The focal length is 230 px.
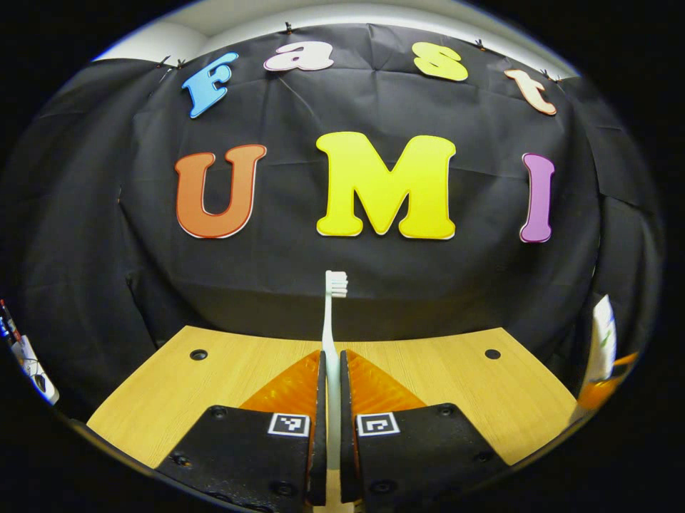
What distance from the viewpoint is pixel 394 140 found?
511mm

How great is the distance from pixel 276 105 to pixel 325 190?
34.3 cm

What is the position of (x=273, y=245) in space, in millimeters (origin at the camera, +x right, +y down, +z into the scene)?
(-173, -32, 555)

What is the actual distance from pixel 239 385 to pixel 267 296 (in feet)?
0.899

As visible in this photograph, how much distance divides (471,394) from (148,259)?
101.0cm

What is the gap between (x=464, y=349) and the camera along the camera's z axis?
560mm

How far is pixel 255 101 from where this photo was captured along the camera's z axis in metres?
0.494

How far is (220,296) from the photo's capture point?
571mm

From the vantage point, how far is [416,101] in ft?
1.592

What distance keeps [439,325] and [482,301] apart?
162 millimetres

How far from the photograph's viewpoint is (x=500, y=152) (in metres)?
0.476

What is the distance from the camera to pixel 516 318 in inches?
24.25

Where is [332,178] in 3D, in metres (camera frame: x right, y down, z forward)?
(-0.025, -0.219, 0.532)

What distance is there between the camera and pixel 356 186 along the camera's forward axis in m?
0.534

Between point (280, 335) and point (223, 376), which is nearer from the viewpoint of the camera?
point (223, 376)

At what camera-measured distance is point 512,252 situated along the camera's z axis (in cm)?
54.5

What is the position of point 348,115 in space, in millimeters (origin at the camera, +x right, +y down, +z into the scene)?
(19, -431, 502)

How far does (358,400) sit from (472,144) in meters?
0.693

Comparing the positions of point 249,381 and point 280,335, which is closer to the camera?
point 249,381

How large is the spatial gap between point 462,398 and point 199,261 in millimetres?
794
